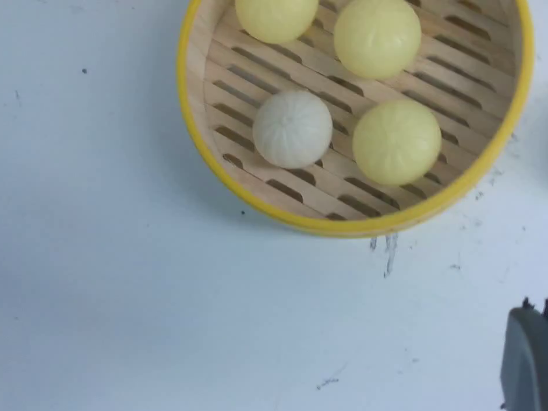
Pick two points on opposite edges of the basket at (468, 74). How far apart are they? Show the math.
Actual span ≈ 21.2 cm
Edges: (184, 118), (518, 118)
Apparent span = 518 - 184 = 334 px
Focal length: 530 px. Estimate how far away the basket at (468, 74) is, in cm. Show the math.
Depth = focal length · actual span / apparent span = 530 · 21.2 / 334 = 33.6 cm
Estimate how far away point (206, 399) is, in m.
0.406
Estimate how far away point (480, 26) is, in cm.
35.1
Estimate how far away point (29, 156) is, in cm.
45.7
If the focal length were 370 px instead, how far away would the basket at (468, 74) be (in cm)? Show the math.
Depth = focal length · actual span / apparent span = 370 · 21.2 / 334 = 23.5 cm
